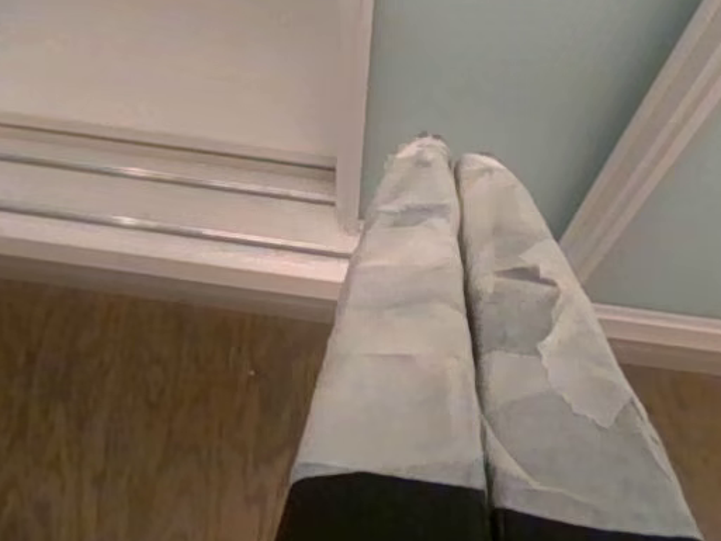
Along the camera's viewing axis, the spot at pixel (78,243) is 25.6 in out.
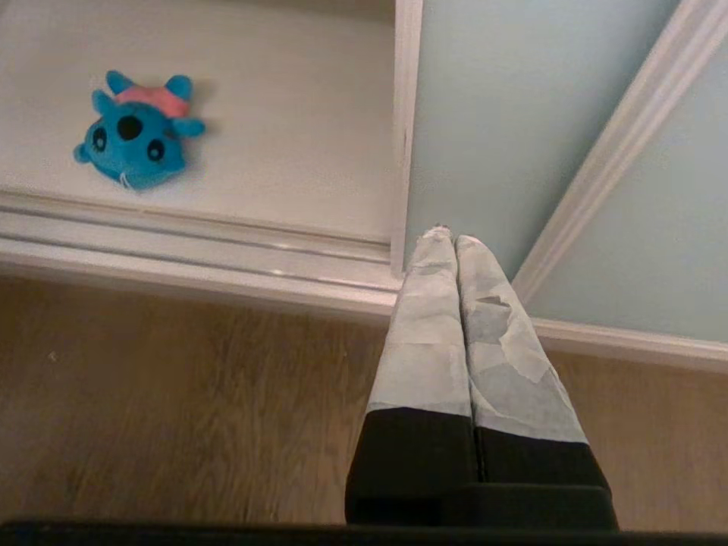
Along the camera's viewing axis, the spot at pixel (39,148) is 29.4 in out.
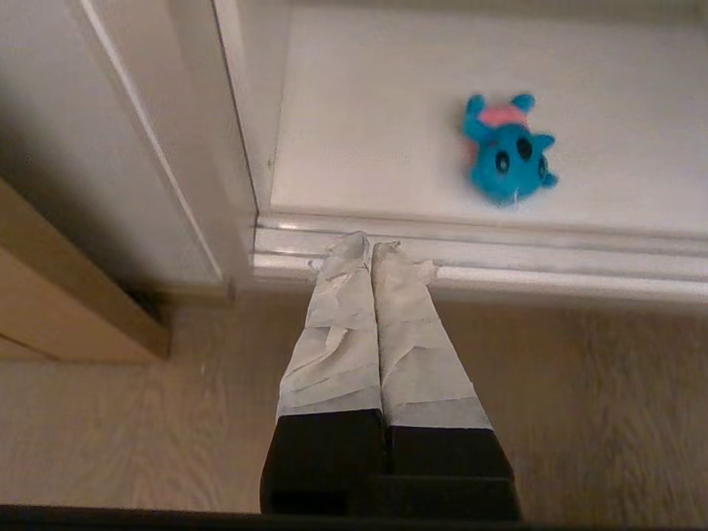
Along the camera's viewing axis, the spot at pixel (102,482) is 23.8 in out.
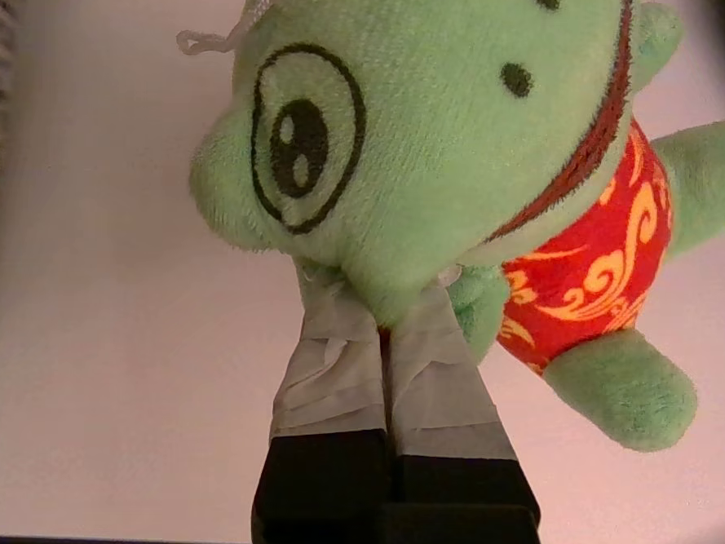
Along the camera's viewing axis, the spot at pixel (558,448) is 9.9 in out.
